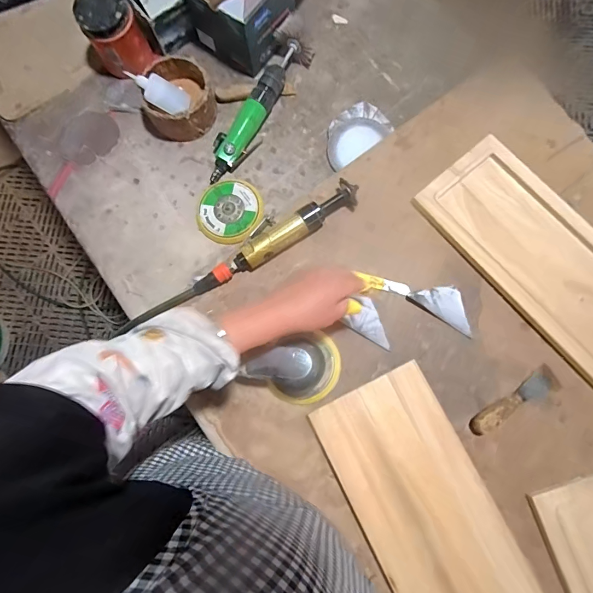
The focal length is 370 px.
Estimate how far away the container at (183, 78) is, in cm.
65.1
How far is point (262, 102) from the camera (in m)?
0.622
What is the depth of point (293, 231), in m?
0.582
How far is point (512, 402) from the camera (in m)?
0.541
